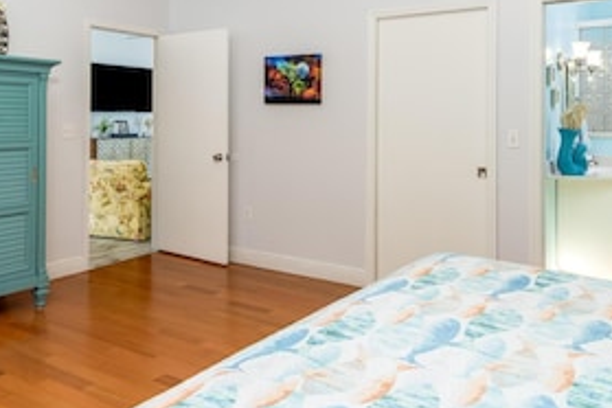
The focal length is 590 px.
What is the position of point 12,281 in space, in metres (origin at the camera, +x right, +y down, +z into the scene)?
(-1.84, 0.48, 3.56)

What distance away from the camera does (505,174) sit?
398 centimetres

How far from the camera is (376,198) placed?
444 cm

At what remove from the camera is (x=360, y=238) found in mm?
4520

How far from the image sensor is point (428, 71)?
4153mm

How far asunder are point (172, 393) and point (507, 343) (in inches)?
36.1

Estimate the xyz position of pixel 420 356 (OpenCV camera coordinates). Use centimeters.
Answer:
(27, 37, 162)

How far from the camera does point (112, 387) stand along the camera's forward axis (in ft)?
9.08

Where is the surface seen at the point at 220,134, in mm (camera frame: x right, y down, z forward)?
(-728, -589, 4826)

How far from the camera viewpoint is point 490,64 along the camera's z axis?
12.9ft

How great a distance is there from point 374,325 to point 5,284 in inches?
105

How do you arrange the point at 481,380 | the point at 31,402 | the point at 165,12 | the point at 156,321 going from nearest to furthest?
1. the point at 481,380
2. the point at 31,402
3. the point at 156,321
4. the point at 165,12

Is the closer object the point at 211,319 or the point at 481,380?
the point at 481,380

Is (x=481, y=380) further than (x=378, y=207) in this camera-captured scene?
No

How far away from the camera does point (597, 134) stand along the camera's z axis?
595 cm

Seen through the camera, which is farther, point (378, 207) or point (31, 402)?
point (378, 207)

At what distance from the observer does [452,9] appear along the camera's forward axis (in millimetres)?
3982

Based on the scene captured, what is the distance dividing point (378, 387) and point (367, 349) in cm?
21

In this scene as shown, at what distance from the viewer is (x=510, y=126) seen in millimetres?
3921

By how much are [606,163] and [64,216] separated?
4.49 meters

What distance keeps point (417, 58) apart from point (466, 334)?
2771mm

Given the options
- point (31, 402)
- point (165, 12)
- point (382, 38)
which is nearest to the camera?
point (31, 402)

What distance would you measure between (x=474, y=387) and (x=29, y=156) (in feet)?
10.1
